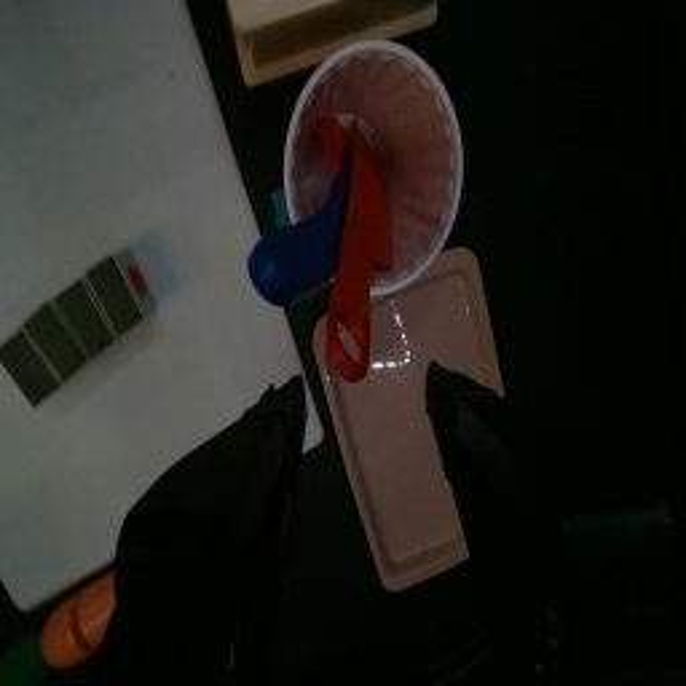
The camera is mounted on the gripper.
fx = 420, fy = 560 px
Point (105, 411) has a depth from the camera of 323 millimetres.
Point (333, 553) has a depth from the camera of 379 millimetres.
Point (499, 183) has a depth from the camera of 340 millimetres.
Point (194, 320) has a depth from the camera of 322 millimetres.
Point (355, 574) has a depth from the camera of 387 millimetres.
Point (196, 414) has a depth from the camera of 337 millimetres.
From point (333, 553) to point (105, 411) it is 211 millimetres.
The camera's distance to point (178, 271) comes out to 312 millimetres.
